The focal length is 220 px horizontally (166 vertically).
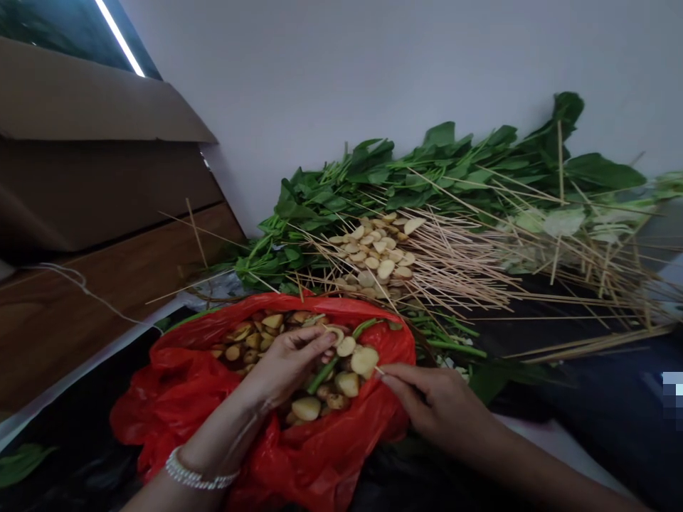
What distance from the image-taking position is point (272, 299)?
368 mm

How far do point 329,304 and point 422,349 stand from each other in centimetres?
16.0

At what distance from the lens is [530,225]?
0.42 meters

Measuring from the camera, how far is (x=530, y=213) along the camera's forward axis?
0.40m

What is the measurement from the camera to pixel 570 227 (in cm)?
37.5

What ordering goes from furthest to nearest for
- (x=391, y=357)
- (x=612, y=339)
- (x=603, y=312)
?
1. (x=603, y=312)
2. (x=612, y=339)
3. (x=391, y=357)

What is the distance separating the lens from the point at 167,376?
0.30m

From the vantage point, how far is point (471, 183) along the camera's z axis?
1.270 ft

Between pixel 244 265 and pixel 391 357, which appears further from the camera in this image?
pixel 244 265

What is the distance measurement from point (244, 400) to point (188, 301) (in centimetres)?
33.8

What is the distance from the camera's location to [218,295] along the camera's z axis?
1.556 feet

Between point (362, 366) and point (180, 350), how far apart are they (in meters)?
0.25

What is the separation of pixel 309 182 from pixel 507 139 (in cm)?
38.4

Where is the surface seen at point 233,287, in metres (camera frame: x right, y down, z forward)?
(-0.239, 0.093, 0.503)

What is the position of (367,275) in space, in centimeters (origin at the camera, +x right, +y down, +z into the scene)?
(5.1, 5.0, 42.9)

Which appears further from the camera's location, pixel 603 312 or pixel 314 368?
pixel 603 312

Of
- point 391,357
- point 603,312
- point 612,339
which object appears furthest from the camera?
point 603,312

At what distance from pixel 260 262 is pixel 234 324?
0.575ft

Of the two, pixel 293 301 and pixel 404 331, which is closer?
pixel 404 331

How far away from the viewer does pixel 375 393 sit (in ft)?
0.77

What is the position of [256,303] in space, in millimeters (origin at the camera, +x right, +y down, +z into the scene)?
(-138, 104, 368)

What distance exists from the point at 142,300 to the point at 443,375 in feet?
1.71

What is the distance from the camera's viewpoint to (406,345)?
28.3 cm
